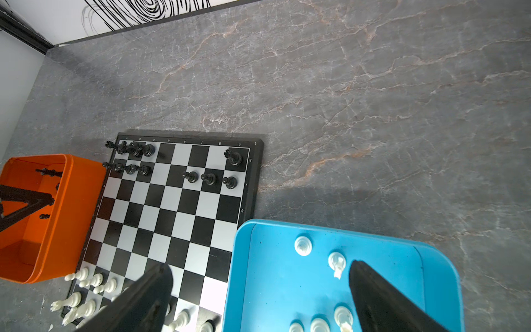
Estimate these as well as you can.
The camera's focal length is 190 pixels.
(1) How much approach distance remains between the fingertips and the board at pixel <172, 224>, in inches?
Solution: 5
(2) Before grasping the blue tray at pixel <436, 273>, what lateral and vertical alignment move is needed, in inches?
Solution: right by 6, down by 2
(3) sideways offset the board at pixel <172, 224> vs gripper
(Unit: inches)
Solution: left by 5
(4) What depth would a depth sensor at the camera report for the blue tray at pixel <436, 273>, in inches?
Solution: 6
